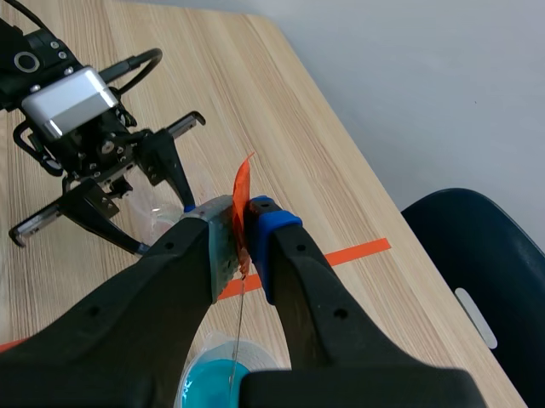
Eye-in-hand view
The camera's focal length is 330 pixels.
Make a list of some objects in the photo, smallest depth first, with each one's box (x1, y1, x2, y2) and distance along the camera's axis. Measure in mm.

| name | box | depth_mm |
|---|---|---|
| clear plastic cup | [175, 332, 278, 408] | 372 |
| orange tape | [218, 238, 391, 300] | 434 |
| clear plastic cup | [125, 162, 218, 246] | 449 |
| dark plastic chair | [402, 189, 545, 407] | 571 |

